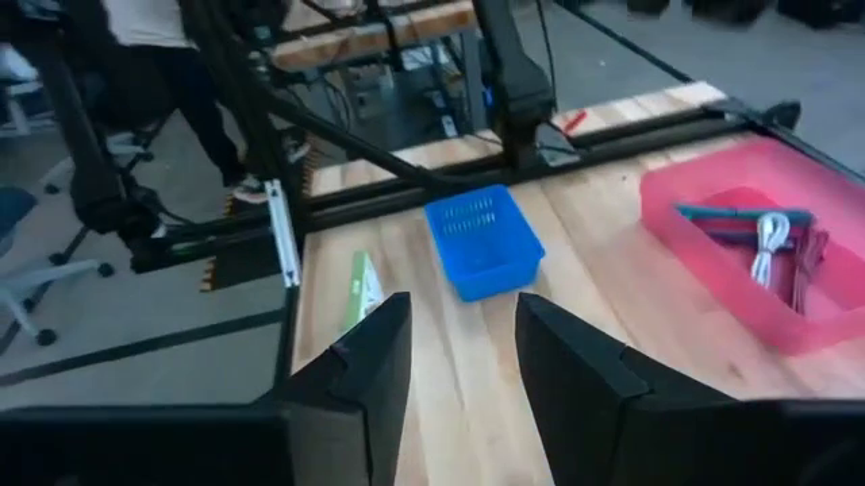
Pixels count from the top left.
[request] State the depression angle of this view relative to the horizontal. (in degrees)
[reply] About 42°.
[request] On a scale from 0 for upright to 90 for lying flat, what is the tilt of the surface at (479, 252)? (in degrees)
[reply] About 89°.
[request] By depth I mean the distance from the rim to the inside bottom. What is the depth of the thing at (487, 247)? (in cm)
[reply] About 5.3 cm.
